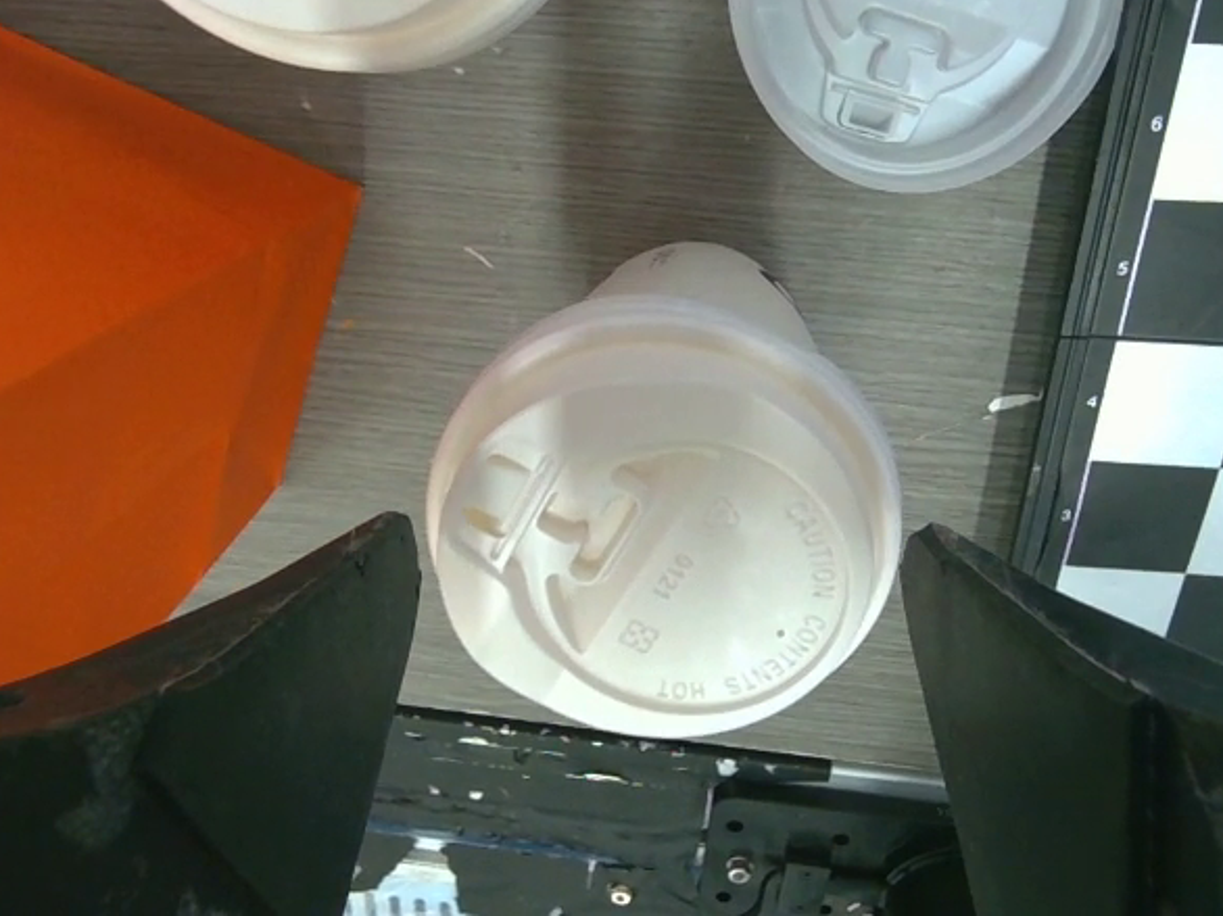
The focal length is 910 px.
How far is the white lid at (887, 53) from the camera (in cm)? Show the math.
Actual size ≈ 8.7 cm
Endpoints: (739, 53), (1109, 53)
Size in the image = 1109 - 739 = 370 px
Distance from the camera = focal length × actual size / size in the image = 910 × 8.7 / 370 = 21.4 cm
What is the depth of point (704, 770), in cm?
34.2
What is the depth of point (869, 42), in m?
0.220
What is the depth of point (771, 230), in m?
0.253
